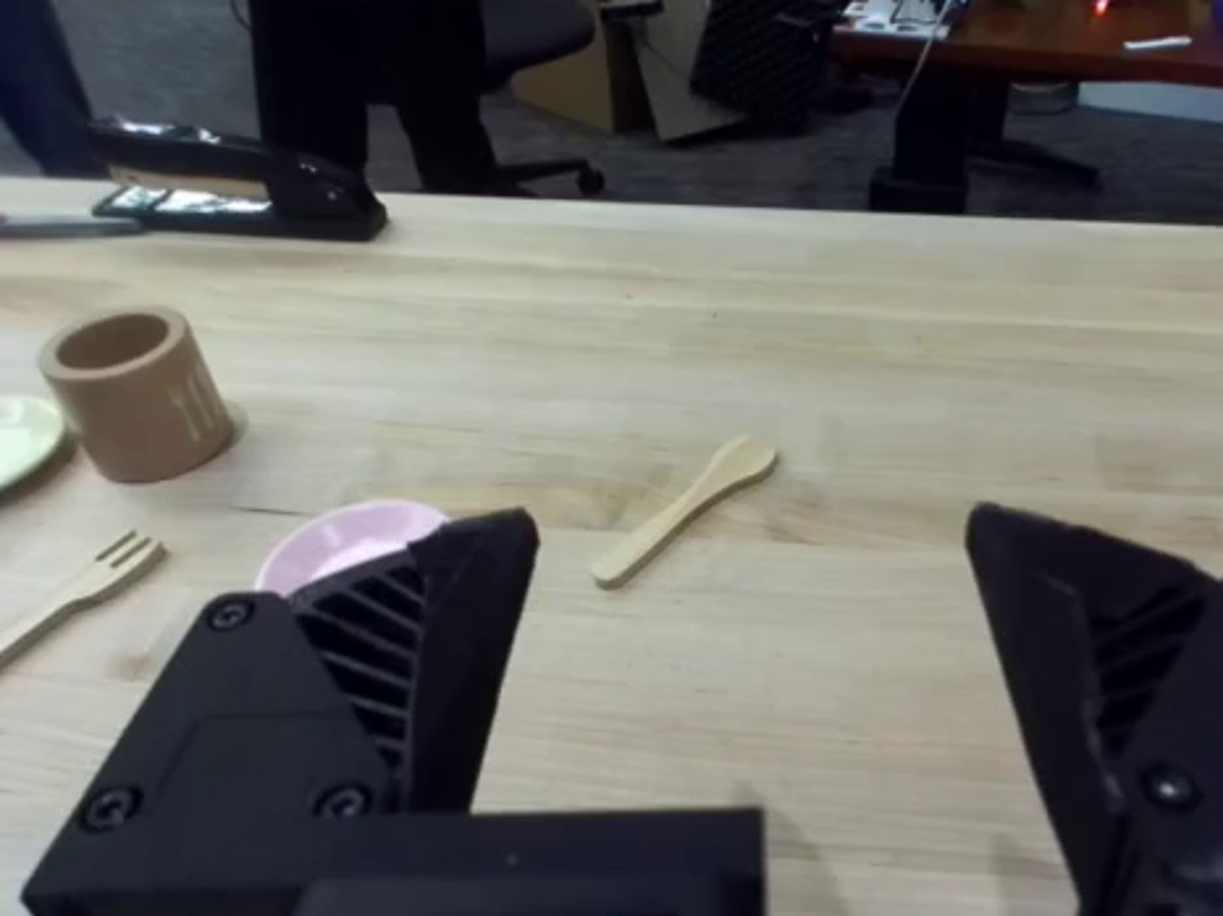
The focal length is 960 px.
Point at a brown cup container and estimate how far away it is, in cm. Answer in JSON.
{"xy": [135, 395], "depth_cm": 40.4}
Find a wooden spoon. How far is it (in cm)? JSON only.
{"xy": [688, 507], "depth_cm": 41.0}
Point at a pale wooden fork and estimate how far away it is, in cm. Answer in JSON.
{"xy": [24, 633], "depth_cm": 35.9}
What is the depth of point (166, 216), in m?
0.611
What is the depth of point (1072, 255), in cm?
59.4
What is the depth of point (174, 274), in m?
0.572
